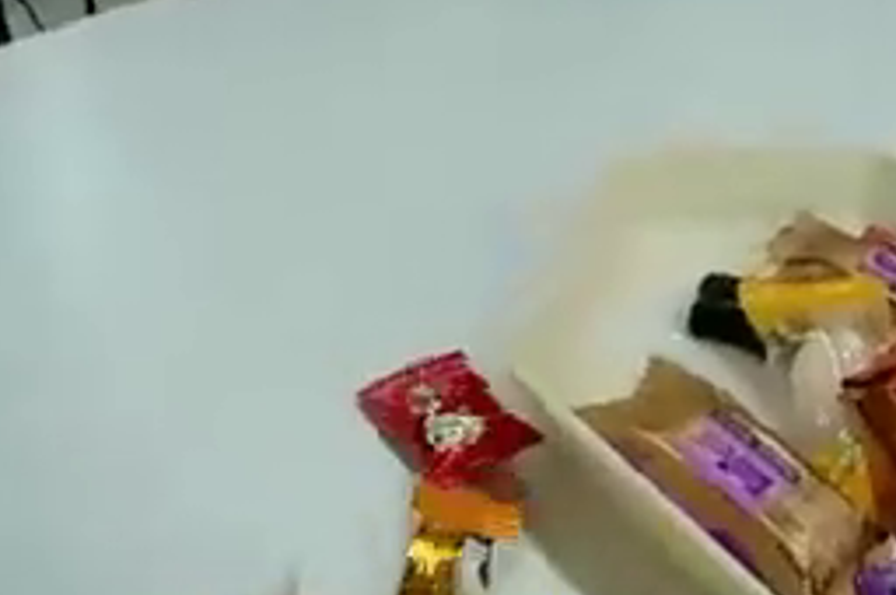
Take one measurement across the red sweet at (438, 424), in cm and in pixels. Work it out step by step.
Physical size: about 2.9 cm
Edge pixels: (403, 459), (484, 381)
Size in the image = sqrt((484 - 403)^2 + (459 - 381)^2) = 112 px
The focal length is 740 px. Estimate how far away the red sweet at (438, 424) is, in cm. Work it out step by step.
Distance from the camera = focal length * physical size / size in the image = 740 * 2.9 / 112 = 19.2 cm
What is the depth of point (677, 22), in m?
0.45
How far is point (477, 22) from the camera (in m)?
0.45
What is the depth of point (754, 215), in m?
0.24
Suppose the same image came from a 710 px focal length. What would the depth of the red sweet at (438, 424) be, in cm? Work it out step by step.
Distance from the camera = focal length * physical size / size in the image = 710 * 2.9 / 112 = 18.4 cm
